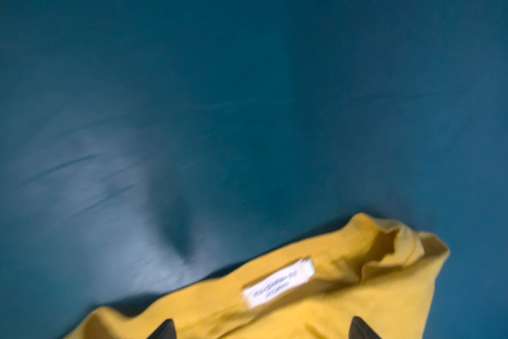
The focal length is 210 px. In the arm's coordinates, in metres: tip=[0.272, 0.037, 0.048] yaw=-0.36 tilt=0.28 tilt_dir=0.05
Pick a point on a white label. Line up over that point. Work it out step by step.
White label: pixel (294, 275)
Going straight down, the gripper lands at: (247, 265)
Error right in the picture ≈ 0.029 m
Error up in the picture ≈ -0.011 m
Picture right, in the arm's axes = (cos(yaw), sin(yaw)) = (cos(-0.36), sin(-0.36)) = (0.936, -0.352)
Picture up, in the arm's axes = (-sin(yaw), cos(yaw)) = (0.352, 0.936)
Move = error right × picture right + error up × picture up = 0.029 × (0.936, -0.352) + (-0.011) × (0.352, 0.936) = (0.023, -0.021) m
New position = tip + move = (0.272, 0.037) + (0.023, -0.021) = (0.295, 0.016) m
Length of the move = √(0.023² + (-0.021)²) = 0.031 m
Lined up already (within 0.02 m)? 0.031 ≥ 0.02, so no
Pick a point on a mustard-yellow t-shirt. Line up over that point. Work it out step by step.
Mustard-yellow t-shirt: pixel (377, 263)
Going straight down, the gripper lands at: (247, 265)
Error right in the picture ≈ 0.081 m
Error up in the picture ≈ -0.005 m
Picture right, in the arm's axes = (cos(yaw), sin(yaw)) = (cos(-0.36), sin(-0.36)) = (0.936, -0.352)
Picture up, in the arm's axes = (-sin(yaw), cos(yaw)) = (0.352, 0.936)
Move = error right × picture right + error up × picture up = 0.081 × (0.936, -0.352) + (-0.005) × (0.352, 0.936) = (0.074, -0.033) m
New position = tip + move = (0.272, 0.037) + (0.074, -0.033) = (0.346, 0.004) m
Length of the move = √(0.074² + (-0.033)²) = 0.081 m
Lined up already (within 0.02 m)? 0.081 ≥ 0.02, so no
